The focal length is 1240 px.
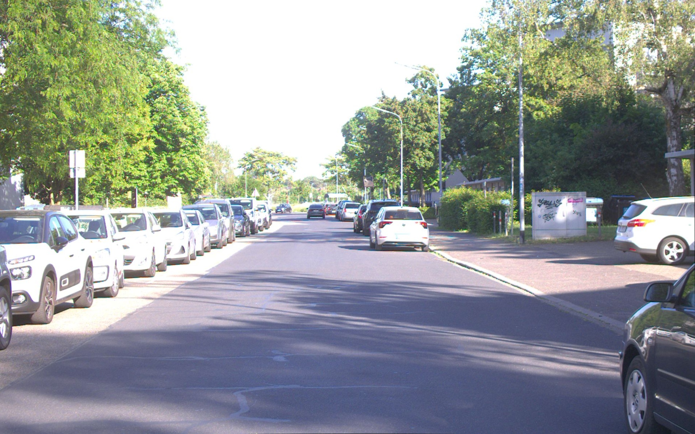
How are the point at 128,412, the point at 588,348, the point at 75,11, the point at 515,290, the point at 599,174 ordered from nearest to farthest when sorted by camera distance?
the point at 128,412, the point at 588,348, the point at 515,290, the point at 75,11, the point at 599,174

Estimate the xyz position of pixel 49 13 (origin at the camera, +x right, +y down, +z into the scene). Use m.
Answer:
(-8.29, -5.56, 34.77)

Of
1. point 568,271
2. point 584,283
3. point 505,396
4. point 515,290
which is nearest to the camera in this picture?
point 505,396

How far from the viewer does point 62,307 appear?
16307 mm

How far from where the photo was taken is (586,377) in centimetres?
1091

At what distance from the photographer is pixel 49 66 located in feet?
123

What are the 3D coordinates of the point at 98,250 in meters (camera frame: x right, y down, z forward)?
(-3.67, 0.56, 18.47)

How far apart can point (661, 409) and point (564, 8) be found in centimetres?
3470

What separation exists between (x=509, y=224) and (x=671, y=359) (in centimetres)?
4203

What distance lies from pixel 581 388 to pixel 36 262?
7.92m

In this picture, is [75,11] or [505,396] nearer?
[505,396]

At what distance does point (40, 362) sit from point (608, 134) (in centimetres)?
5043

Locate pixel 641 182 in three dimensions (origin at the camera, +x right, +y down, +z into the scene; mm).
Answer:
(14225, -1428, 59571)

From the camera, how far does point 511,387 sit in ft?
33.5

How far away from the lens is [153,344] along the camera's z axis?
1336cm

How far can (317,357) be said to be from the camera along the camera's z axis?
1192 centimetres

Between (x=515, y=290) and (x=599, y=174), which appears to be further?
(x=599, y=174)

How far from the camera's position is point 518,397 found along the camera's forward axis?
9624 mm

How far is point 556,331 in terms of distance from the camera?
1465cm

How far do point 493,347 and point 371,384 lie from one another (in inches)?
117

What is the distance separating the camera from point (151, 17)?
39423mm

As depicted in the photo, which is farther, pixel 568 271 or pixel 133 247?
pixel 568 271

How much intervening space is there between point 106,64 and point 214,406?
1232 inches
